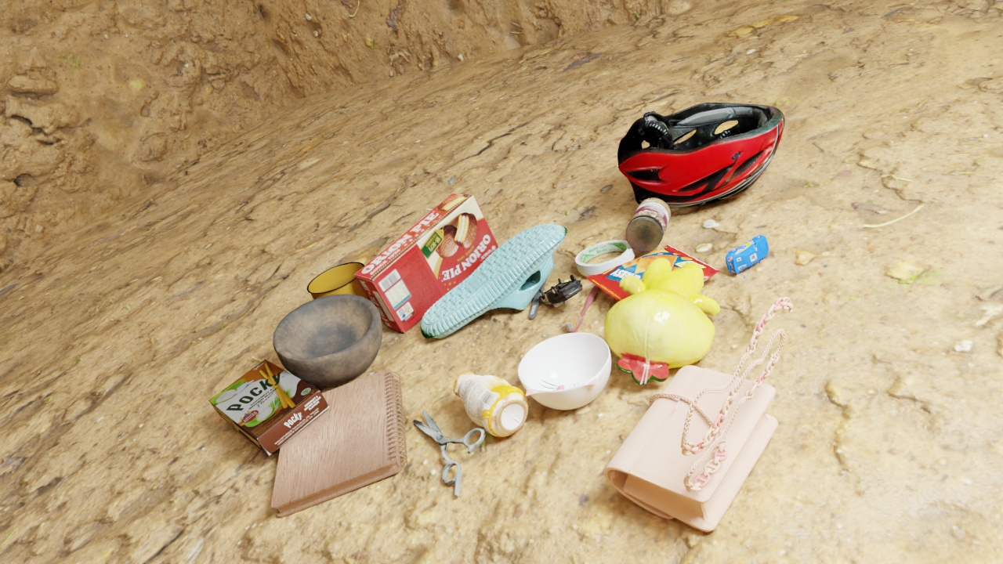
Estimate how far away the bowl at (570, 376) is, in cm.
87.4
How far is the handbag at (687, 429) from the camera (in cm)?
67.9
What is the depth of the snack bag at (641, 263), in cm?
102.5
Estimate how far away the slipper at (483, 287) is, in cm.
112.1
